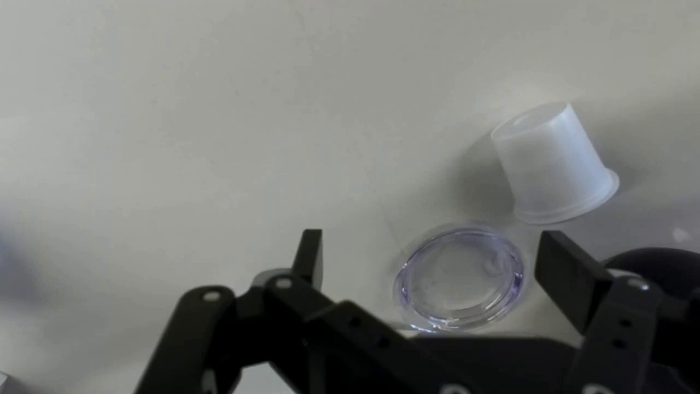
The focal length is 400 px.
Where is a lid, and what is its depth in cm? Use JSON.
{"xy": [460, 277], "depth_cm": 25.8}
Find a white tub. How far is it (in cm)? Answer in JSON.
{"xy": [553, 164], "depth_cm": 18.2}
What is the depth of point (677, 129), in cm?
21.7
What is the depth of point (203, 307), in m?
0.102
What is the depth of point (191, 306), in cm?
10.3
